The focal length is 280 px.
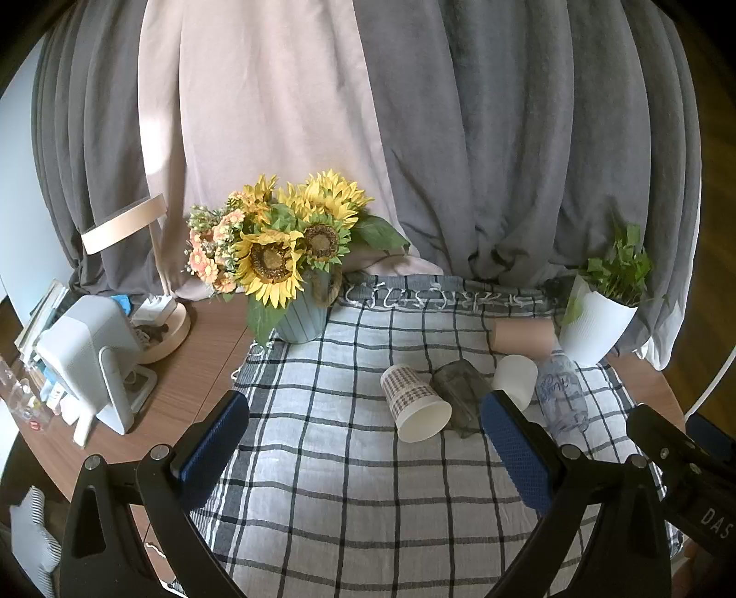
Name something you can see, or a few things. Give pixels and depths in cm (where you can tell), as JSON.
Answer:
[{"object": "smoky clear cup", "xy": [460, 391]}, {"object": "pink cup", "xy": [522, 334], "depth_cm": 41.4}, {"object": "patterned paper cup", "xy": [414, 405], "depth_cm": 30.7}, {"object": "white potted plant", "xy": [598, 322], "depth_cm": 35.1}, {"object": "white cup", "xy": [514, 375], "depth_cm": 34.1}, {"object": "clear plastic cup", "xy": [560, 395]}]

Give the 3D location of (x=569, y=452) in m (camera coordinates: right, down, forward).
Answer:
(0.062, 0.042, 0.060)

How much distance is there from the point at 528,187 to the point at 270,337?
1.744 ft

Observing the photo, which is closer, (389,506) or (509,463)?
(509,463)

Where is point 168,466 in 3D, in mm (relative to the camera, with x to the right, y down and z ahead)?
(-56, 44, 57)

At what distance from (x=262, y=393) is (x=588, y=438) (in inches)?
20.00

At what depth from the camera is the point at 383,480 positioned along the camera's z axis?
0.954 feet

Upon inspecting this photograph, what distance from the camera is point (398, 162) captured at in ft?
1.579

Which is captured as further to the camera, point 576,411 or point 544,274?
point 544,274

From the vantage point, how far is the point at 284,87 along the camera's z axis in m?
0.352

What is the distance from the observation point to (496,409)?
0.306ft

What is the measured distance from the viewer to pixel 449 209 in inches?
17.89

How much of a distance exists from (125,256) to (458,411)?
0.891 m

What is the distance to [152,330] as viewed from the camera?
444 mm

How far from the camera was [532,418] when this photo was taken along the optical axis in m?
0.342

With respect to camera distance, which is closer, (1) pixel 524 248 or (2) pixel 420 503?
(2) pixel 420 503

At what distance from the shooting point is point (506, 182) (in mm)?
420

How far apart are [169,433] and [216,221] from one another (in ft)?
1.046
